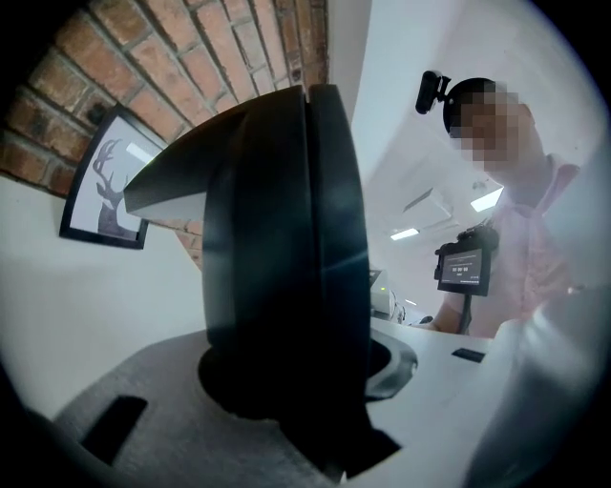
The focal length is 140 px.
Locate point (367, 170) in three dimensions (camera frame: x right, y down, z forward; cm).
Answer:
(120.2, -141.5, 253.2)

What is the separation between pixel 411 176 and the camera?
2.112 m

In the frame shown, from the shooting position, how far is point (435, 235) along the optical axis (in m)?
2.374

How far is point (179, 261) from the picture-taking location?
265mm

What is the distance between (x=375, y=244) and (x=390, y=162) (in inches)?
95.56

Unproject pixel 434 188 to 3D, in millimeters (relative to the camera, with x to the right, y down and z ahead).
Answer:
(2166, -906, 1856)

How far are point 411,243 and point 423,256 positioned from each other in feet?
1.447

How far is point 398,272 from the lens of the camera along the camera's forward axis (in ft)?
11.814

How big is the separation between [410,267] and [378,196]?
6.821ft

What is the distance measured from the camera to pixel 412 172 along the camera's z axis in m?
2.043

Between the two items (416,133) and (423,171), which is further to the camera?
(423,171)

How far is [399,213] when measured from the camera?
9.841 ft

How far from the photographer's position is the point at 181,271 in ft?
0.830

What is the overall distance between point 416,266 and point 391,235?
1.095 metres

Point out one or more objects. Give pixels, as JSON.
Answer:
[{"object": "telephone", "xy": [278, 268]}]

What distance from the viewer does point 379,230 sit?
400.0 centimetres

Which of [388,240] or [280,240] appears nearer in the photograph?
[280,240]

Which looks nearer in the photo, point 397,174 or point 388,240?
point 397,174
